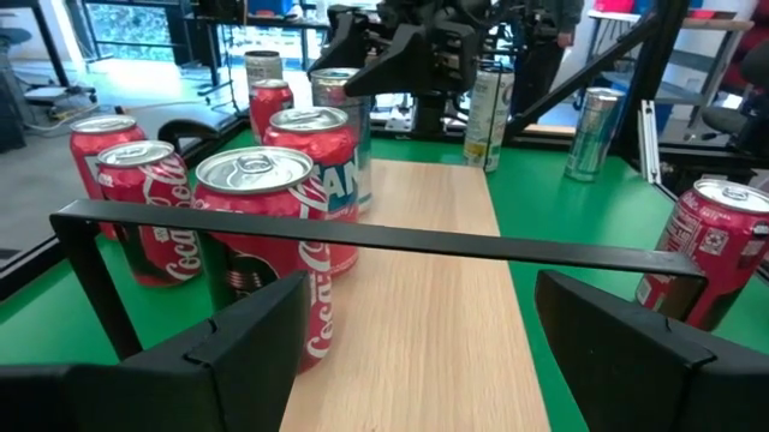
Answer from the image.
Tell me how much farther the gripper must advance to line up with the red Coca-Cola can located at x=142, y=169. 20.2 cm
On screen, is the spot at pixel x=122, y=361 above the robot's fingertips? No
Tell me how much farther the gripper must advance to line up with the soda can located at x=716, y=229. 17.6 cm
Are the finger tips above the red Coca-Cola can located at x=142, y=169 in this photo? No
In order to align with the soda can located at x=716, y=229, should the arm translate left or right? Right
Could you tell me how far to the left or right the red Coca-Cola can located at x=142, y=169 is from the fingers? 20.5 cm to the left
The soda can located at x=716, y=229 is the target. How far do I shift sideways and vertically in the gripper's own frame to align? 23.8 cm to the right, then 5.2 cm down
